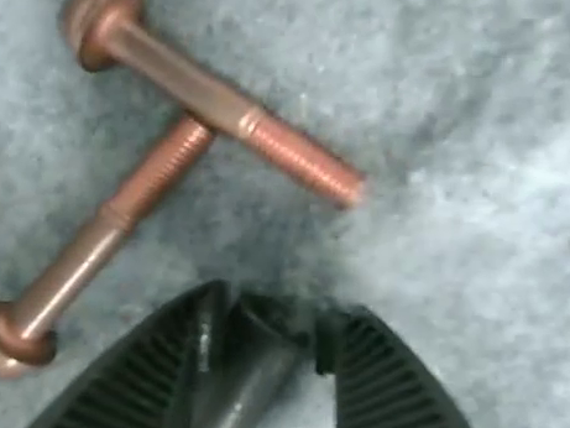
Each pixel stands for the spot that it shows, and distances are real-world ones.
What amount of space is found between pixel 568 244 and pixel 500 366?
0.028m

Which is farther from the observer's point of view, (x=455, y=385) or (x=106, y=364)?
(x=455, y=385)

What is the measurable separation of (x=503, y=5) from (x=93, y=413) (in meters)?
0.101

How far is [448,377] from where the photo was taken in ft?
0.381

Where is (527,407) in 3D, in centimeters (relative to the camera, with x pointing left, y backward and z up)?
(-4.8, -11.3, -3.9)

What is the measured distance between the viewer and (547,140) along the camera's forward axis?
0.350 ft

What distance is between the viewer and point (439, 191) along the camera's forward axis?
0.369 feet

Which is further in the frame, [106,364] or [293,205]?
[293,205]

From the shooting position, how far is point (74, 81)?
0.127m

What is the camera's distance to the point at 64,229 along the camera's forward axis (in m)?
0.132

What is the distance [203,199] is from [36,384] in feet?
0.212

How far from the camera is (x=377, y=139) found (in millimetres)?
114

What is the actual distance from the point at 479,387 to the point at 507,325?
0.014 meters

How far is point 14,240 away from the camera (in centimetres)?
13.6

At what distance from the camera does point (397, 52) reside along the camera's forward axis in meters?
0.111

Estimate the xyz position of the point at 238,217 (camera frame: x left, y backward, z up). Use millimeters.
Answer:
(10, -123, -1)

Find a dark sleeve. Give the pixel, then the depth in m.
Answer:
(241, 389), 0.118 m

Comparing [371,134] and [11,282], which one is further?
[11,282]
